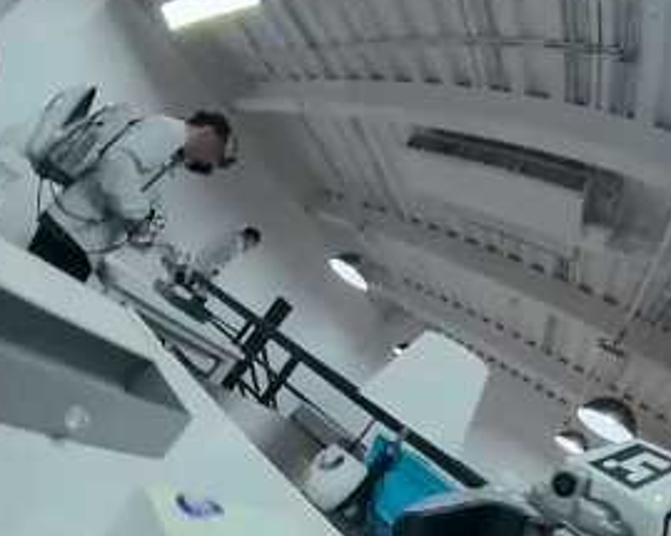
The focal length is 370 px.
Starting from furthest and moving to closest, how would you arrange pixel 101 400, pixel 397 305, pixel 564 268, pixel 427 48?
pixel 397 305, pixel 564 268, pixel 427 48, pixel 101 400

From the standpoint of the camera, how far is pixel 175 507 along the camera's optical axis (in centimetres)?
14.3

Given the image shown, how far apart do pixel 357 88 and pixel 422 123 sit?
72.6 centimetres

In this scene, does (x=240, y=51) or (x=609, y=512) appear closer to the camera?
(x=609, y=512)

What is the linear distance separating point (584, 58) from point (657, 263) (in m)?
1.26

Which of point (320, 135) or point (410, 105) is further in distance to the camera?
point (320, 135)

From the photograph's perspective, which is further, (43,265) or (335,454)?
(335,454)

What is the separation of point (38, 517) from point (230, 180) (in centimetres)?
416.9

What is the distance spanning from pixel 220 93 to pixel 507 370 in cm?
482.0

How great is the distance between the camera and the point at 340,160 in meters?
4.29

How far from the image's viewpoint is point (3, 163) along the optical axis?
2514 mm

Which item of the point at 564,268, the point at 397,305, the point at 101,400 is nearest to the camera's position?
the point at 101,400

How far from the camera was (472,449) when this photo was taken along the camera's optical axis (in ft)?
14.03

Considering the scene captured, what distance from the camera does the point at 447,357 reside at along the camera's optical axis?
0.64 m

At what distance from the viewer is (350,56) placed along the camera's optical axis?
2.95 metres

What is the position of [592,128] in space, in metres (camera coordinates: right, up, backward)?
(1.405, 0.836, -1.900)

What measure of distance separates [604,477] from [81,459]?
38.8 cm

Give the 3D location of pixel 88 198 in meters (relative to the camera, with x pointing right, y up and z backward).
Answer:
(-0.855, 0.279, -1.207)

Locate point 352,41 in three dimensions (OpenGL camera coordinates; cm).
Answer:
(13.6, 175.2, -281.5)

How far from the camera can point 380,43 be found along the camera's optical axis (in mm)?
2687

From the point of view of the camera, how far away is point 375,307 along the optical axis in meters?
5.11

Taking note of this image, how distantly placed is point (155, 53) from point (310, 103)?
1593mm

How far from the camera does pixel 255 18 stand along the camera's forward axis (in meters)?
3.11
